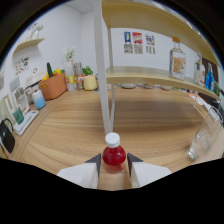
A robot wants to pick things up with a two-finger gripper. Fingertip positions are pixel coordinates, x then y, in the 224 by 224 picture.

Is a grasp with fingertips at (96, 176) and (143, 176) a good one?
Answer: No

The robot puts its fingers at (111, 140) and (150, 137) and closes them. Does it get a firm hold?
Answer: No

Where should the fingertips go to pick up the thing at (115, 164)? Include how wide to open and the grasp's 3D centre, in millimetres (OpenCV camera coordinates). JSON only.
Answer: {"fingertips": [[94, 150], [133, 151]], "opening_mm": 58, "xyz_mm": [3, 57, 119]}

